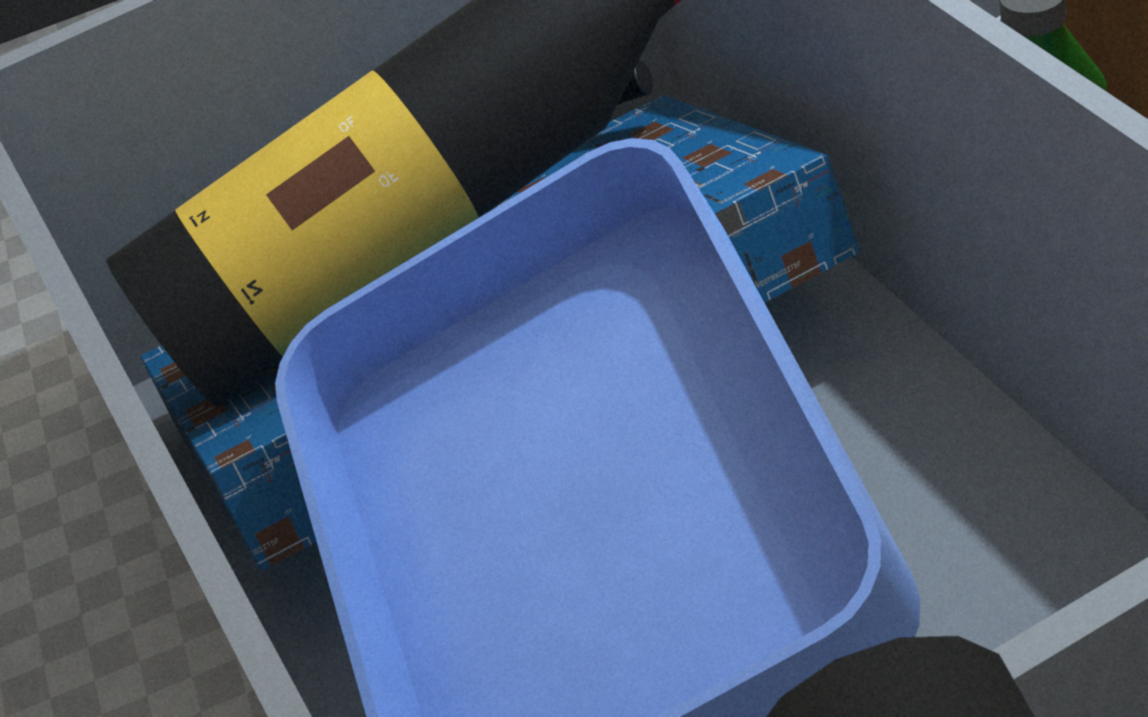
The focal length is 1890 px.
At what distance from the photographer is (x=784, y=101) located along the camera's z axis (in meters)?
1.021

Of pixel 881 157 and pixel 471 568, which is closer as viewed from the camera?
pixel 471 568

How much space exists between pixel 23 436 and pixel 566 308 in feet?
1.313

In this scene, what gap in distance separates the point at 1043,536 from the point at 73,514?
0.510 metres

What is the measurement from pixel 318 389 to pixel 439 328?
6.1 cm

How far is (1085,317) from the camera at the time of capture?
83.2cm

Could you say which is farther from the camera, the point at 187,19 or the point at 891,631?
the point at 187,19

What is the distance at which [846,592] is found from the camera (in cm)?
70.3

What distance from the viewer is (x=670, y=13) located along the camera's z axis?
3.652ft

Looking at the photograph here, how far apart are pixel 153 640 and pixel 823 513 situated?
38.7cm

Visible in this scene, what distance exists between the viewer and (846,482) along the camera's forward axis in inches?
26.54

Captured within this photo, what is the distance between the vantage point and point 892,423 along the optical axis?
3.102 feet

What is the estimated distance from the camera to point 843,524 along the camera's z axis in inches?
28.28

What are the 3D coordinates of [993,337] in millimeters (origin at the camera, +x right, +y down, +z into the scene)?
(205, -10, 926)

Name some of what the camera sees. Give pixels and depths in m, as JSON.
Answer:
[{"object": "tray", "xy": [582, 468], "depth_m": 0.786}]

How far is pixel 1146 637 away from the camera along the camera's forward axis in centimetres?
59.0

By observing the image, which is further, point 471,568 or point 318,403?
point 318,403

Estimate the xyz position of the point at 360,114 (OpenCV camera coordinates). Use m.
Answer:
(-0.100, -0.114, 0.882)
